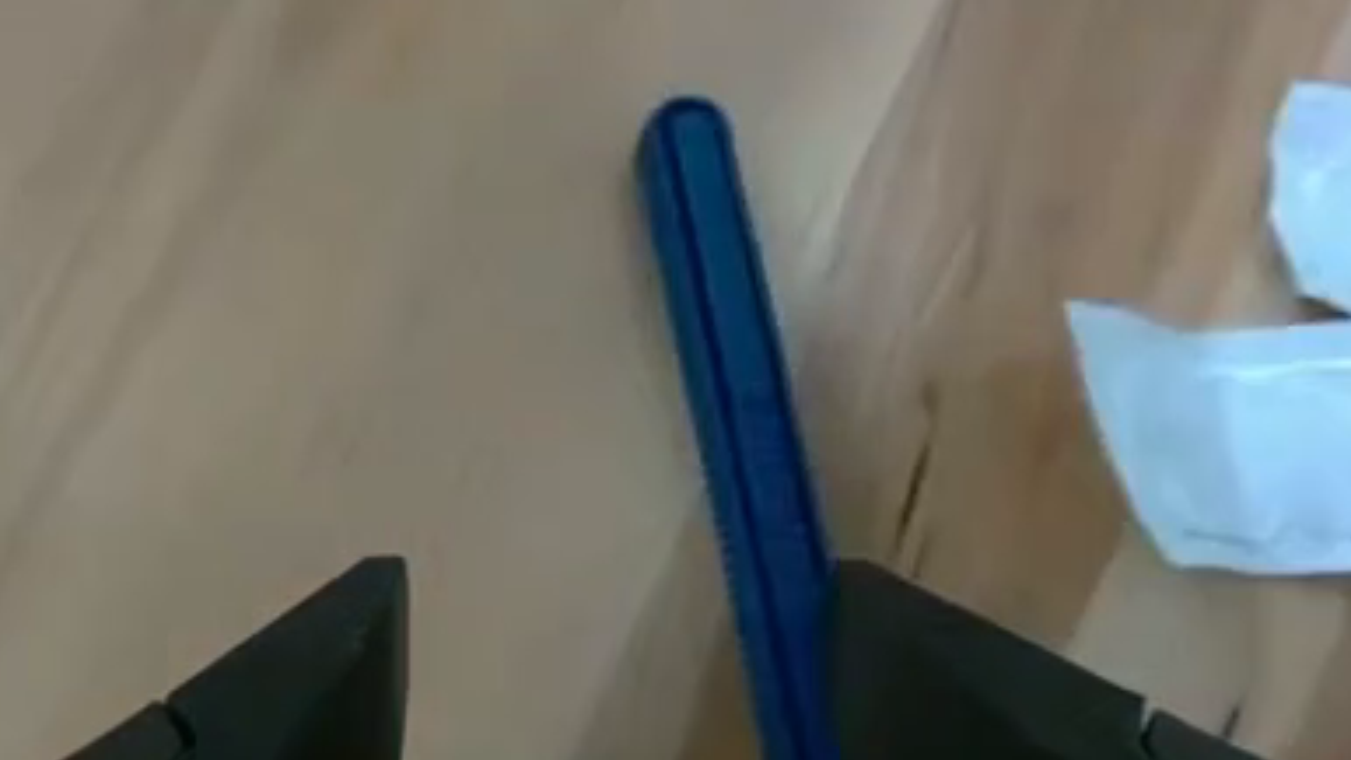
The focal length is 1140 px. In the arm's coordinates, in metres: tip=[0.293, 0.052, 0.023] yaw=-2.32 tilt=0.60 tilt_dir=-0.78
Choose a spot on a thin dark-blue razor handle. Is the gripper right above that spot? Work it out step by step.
Thin dark-blue razor handle: at (761, 495)
Spot straight below the gripper: (602, 641)
Error right in the image: about 0.015 m
Error up in the image: about 0.014 m
Image right, in the arm's axes = (cos(yaw), sin(yaw)) = (cos(-2.32), sin(-2.32)) = (-0.681, -0.732)
Image up, in the arm's axes = (-sin(yaw), cos(yaw)) = (0.732, -0.681)
Move = error right * image right + error up * image up = 0.015 * (-0.681, -0.732) + 0.014 * (0.732, -0.681) = (0.000, -0.021) m
Target = tip + move = (0.293, 0.052) + (0.000, -0.021) = (0.293, 0.031) m
Length of the move = sqrt(0.000^2 + (-0.021)^2) = 0.021 m
Lined up (within 0.02 m)? 0.021 >= 0.02, so no
